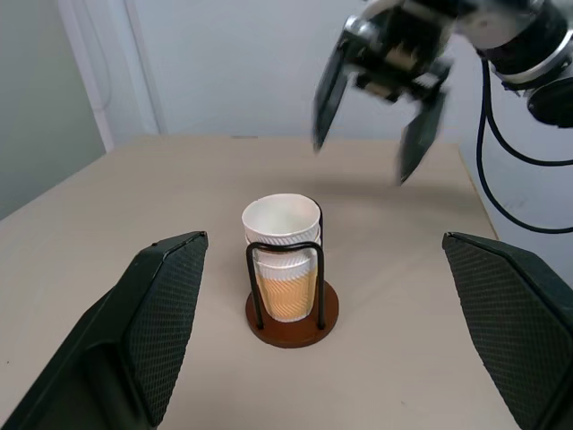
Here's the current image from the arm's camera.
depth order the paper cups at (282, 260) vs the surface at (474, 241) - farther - the paper cups at (282, 260)
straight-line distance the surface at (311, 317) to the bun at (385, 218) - not in view
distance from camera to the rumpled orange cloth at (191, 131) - not in view
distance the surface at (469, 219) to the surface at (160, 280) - 500 mm
